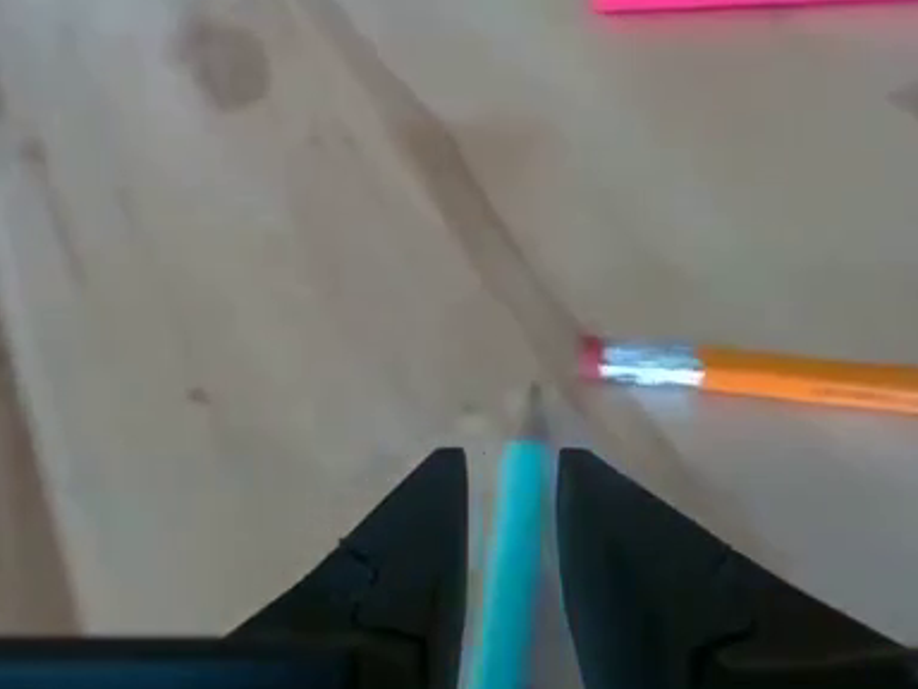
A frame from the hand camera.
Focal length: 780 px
Q1. If the robot picked up the orange pencil seen at 876,386, which horizontal direction would it need to carry it to reach the teal pencil seen at 503,601?
[a] right
[b] left
A1. [b]

Q2. In this photo, which way must the orange pencil seen at 876,386 travel vertically to reach the teal pencil seen at 503,601: up or down?
[a] up
[b] down
A2. [b]

